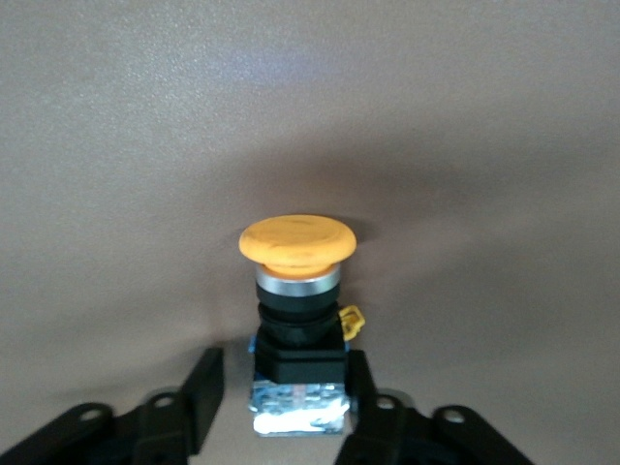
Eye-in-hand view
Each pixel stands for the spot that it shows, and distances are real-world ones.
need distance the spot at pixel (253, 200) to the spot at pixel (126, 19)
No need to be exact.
roughly 0.07 meters
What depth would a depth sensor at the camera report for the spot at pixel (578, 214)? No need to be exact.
roughly 0.14 meters
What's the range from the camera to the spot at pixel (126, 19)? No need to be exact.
roughly 0.12 meters
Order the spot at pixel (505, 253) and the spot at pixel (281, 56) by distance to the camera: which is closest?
the spot at pixel (281, 56)
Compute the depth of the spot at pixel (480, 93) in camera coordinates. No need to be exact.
roughly 0.13 meters
